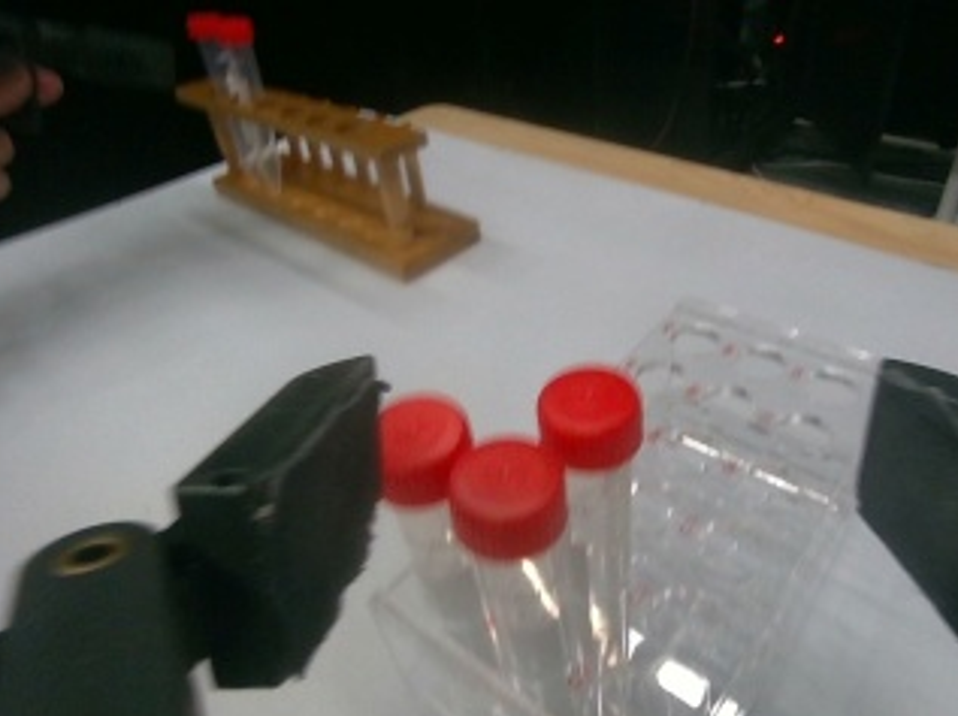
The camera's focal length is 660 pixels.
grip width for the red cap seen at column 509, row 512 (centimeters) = 1.9
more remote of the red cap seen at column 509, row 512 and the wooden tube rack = wooden tube rack
